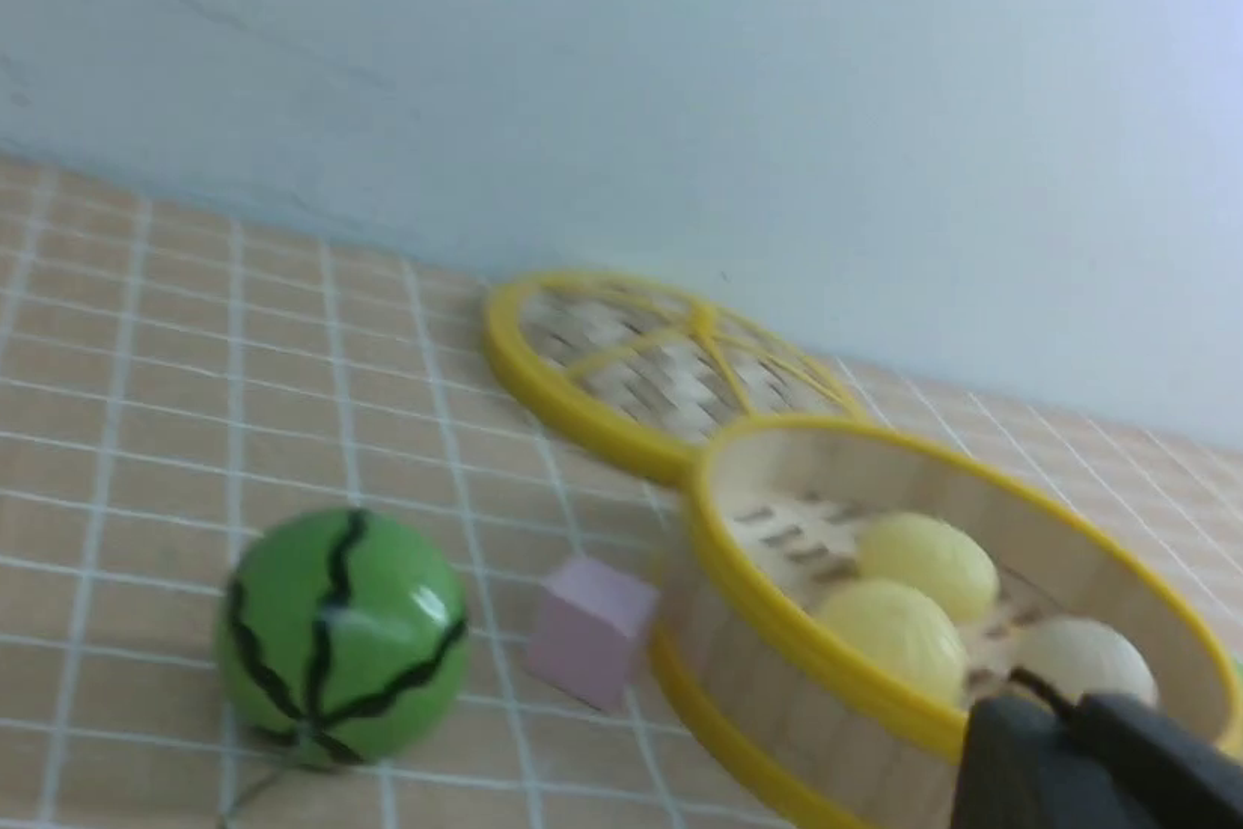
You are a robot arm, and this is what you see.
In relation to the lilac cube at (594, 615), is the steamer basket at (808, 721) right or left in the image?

right

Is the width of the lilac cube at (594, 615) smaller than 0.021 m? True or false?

false

